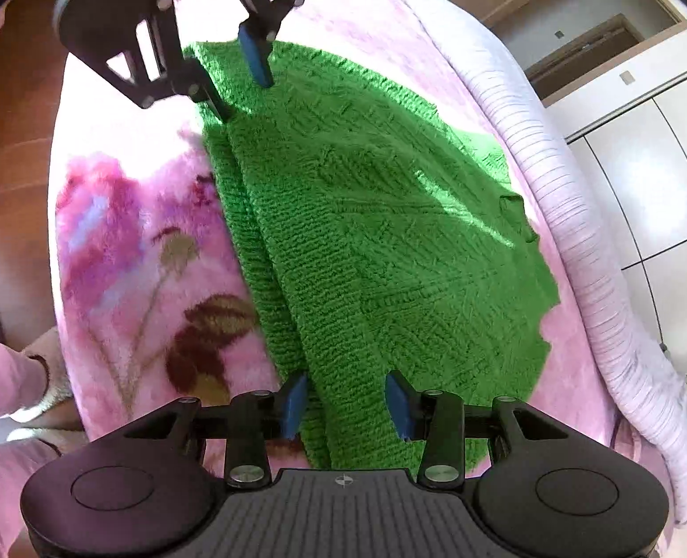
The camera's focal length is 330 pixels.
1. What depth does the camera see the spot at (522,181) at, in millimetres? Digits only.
623
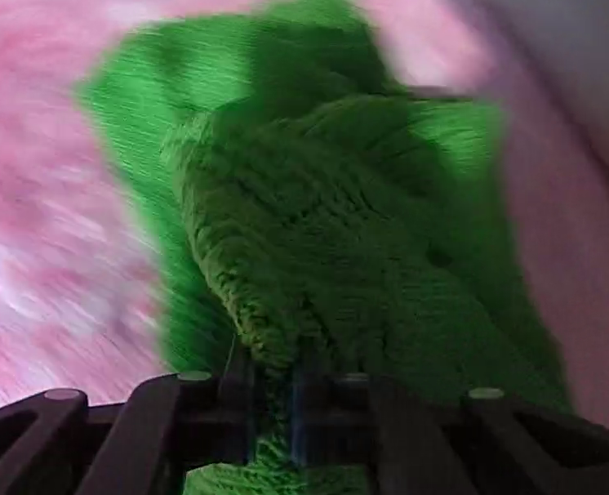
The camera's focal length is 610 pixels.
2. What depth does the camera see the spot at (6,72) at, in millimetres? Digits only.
242
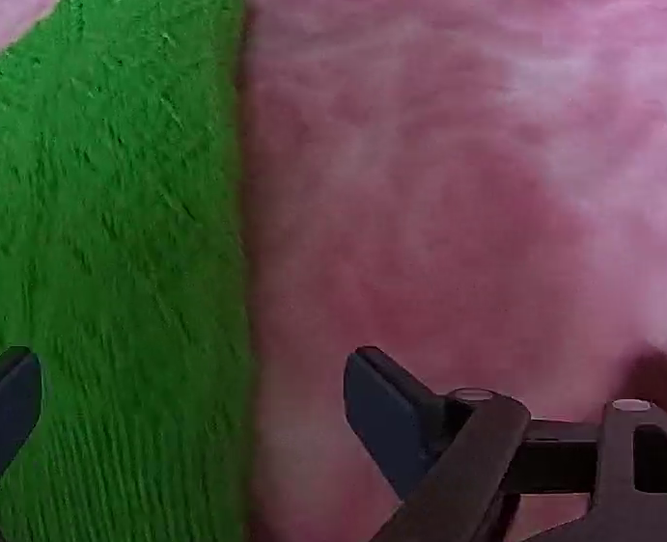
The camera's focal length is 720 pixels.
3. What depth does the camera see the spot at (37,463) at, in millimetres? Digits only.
202
